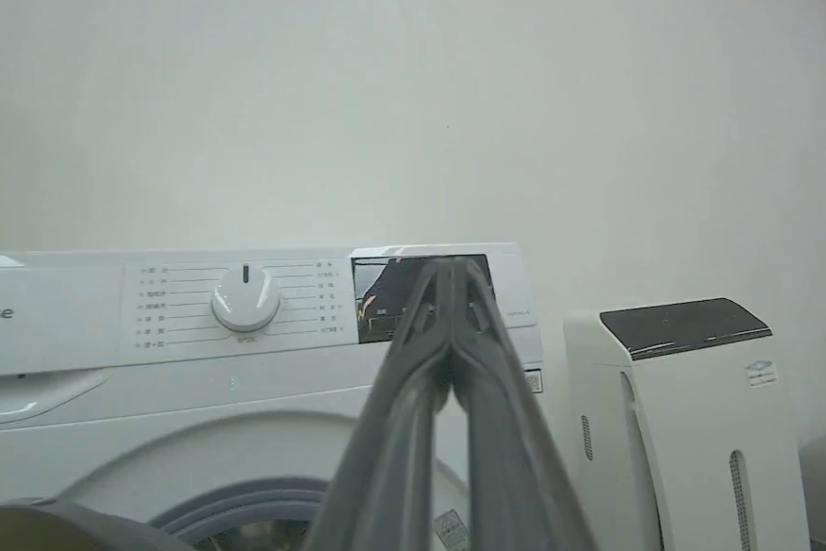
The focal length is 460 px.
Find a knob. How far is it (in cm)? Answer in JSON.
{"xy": [244, 299], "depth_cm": 40.6}
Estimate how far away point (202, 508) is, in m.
0.379
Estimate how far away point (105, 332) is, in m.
0.375
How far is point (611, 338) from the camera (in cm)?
79.9
